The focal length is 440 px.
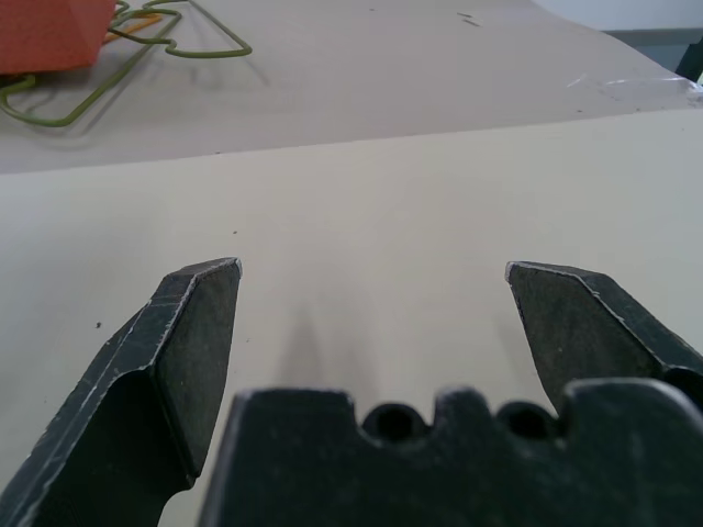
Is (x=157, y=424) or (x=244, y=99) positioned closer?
(x=157, y=424)

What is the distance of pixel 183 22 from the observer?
0.364 metres

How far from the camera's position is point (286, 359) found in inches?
5.42

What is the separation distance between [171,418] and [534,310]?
7.5 centimetres

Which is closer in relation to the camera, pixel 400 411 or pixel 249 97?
pixel 400 411

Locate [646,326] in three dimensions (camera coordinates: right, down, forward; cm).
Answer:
(4.6, 1.0, 6.6)

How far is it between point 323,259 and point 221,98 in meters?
0.159

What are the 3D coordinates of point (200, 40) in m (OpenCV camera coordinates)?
(-0.114, -0.175, 0.336)

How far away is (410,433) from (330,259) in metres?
0.114

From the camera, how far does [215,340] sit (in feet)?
0.271

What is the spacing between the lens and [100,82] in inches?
11.03

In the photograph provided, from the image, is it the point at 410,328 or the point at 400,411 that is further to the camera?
the point at 410,328

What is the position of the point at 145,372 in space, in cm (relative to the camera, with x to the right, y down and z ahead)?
(-2.7, 1.5, 5.8)

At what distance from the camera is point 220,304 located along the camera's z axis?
8.8cm

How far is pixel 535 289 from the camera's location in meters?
0.093

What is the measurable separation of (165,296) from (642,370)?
74 millimetres

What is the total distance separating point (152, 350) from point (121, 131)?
8.68 inches

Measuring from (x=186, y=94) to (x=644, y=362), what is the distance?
0.280 m

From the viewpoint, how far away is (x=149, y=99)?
26.5 cm

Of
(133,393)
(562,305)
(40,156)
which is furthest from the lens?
(40,156)

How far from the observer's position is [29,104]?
0.255m

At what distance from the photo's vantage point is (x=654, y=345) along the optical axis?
0.203ft

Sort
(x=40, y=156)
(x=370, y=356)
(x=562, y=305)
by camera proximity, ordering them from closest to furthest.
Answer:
(x=562, y=305)
(x=370, y=356)
(x=40, y=156)
